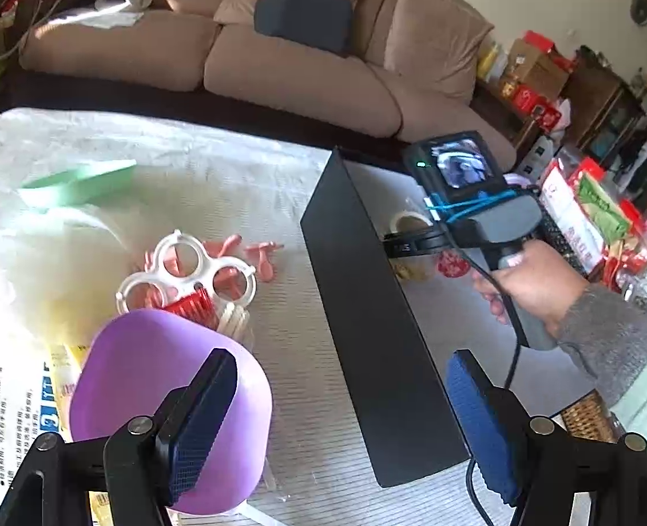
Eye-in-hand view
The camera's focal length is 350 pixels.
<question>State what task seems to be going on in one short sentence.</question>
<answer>Someone seems to be using handheld grippers to move small items between the table and the black-sided box.</answer>
<question>Please determine how far apart the green scoop @ (x=80, y=179) and the purple bowl @ (x=142, y=364) are.</question>
<answer>Approximately 17.5 cm</answer>
<question>Distance of the surface at (x=391, y=208) from camera < 80 cm?</question>
<answer>Yes</answer>
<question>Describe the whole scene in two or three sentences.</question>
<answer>A table with a pale, textured cover stands in front of a brown sofa with cushions, and on it are a purple bowl, a green dish-like item, red and white plastic pieces and an open box with black sides. On the right, a hand in a grey sleeve holds a dark handheld gripper with a small screen and a cable, and two black gripper jaws come in from the bottom of the view. Boxes and colourful packages are piled up in the background on the right.</answer>
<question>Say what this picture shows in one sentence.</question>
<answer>A covered table holds a purple bowl, a green dish-like item, small red and white plastic pieces and a black-sided box, while a person's hand holds a gripper device with a screen over the box.</answer>
<question>closer to camera: the surface at (x=67, y=151) or the green scoop @ (x=80, y=179)?</question>
<answer>The green scoop @ (x=80, y=179)</answer>
